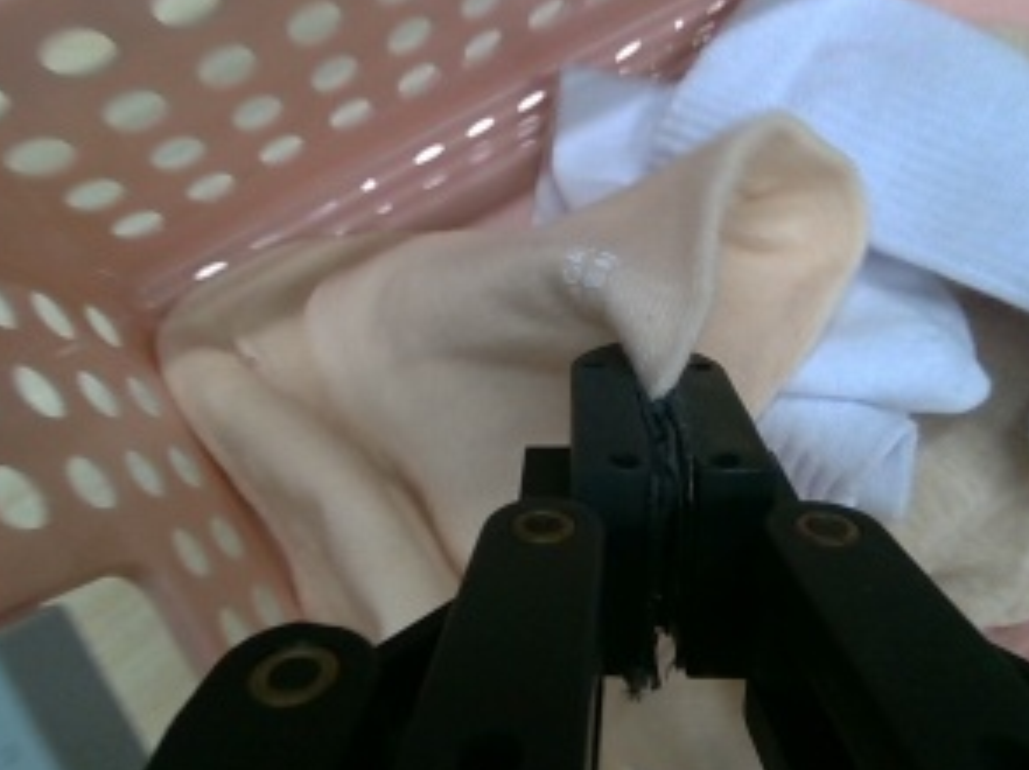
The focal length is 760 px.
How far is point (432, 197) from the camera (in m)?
0.171
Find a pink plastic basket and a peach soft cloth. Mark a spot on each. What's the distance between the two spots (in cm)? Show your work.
Pink plastic basket: pixel (127, 113), depth ≈ 11.4 cm
Peach soft cloth: pixel (369, 355), depth ≈ 15.2 cm
Offset across the image ≈ 4.4 cm
Depth offset = 15.2 - 11.4 = 3.8 cm
Straight-line distance = √(offset across the image² + depth offset²) = √(4.4² + 3.8²) = 5.8 cm
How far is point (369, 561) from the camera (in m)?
0.124
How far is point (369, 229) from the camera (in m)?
0.168
